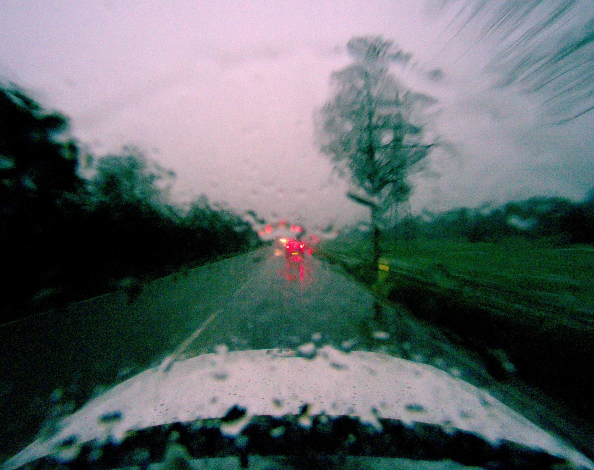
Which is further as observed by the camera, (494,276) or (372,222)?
(494,276)

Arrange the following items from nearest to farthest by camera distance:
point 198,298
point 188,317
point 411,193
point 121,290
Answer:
point 188,317 → point 198,298 → point 121,290 → point 411,193

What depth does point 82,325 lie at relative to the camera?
17.0ft

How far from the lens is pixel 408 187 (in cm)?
1548

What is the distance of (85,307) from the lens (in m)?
6.53

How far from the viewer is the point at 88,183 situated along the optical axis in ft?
64.7

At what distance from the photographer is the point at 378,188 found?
17.4 meters

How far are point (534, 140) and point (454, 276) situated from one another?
1878cm

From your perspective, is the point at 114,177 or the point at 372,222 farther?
the point at 114,177

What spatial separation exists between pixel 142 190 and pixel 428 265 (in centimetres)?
3141

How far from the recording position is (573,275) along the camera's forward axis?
2172cm

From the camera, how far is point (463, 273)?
77.3 feet

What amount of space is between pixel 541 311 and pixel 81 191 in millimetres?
27307

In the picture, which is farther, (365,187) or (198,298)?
(365,187)

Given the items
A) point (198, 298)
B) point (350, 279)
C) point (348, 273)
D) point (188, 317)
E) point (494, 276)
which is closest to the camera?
point (188, 317)

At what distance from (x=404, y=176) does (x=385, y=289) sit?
32.4 ft

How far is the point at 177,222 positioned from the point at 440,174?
24619mm

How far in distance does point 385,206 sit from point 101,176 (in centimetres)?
1946

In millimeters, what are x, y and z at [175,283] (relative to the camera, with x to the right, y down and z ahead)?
(-4598, 1812, 10625)

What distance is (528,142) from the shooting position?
5.95 meters

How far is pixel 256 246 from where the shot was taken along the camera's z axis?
197 feet

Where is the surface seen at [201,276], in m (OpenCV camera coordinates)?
(-4.36, 1.87, 12.89)

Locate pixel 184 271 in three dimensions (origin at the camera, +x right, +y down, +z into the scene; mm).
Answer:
(-5895, 1916, 14771)
